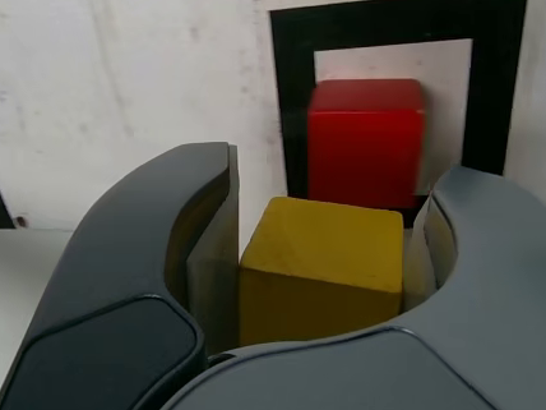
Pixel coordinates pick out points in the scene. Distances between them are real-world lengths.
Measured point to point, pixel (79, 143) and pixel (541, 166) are 21.8 cm apart.
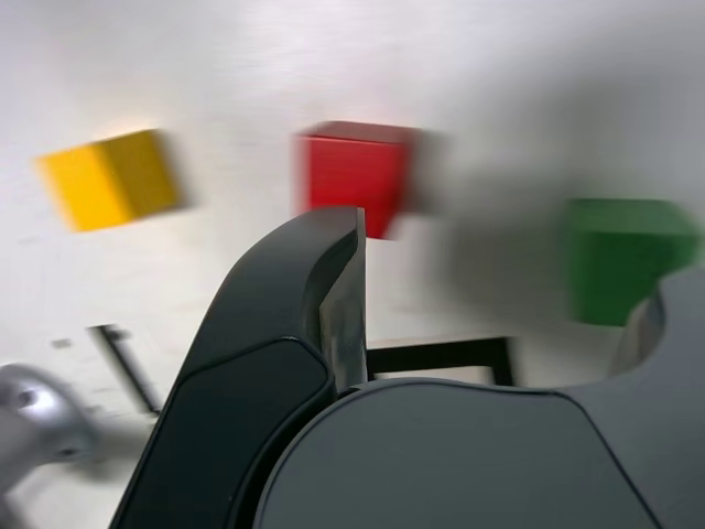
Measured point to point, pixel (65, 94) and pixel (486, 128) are 22.2 cm apart.
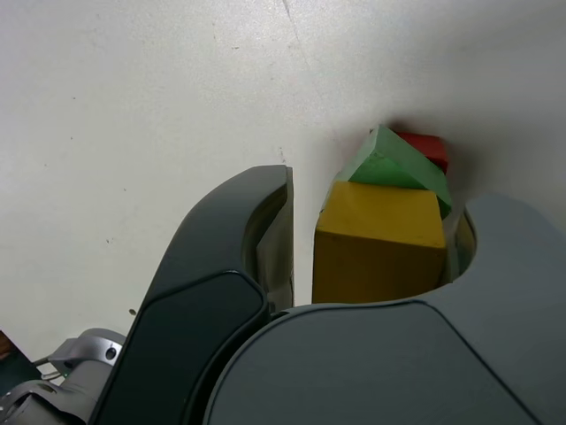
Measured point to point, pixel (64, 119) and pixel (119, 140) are 4.8 cm apart.
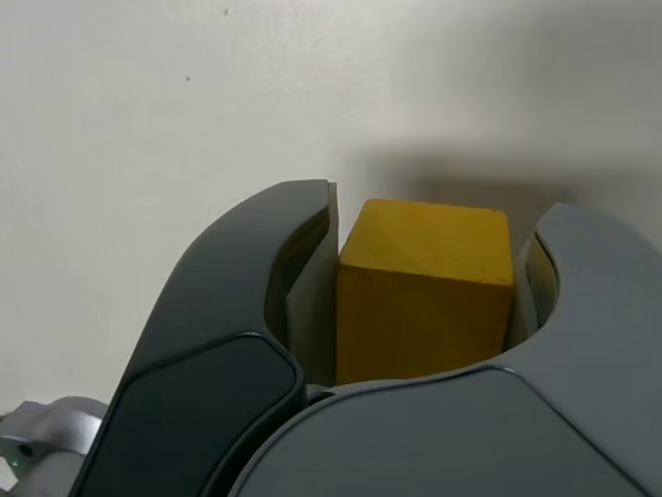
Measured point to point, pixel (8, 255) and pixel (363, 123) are 23.2 cm apart.
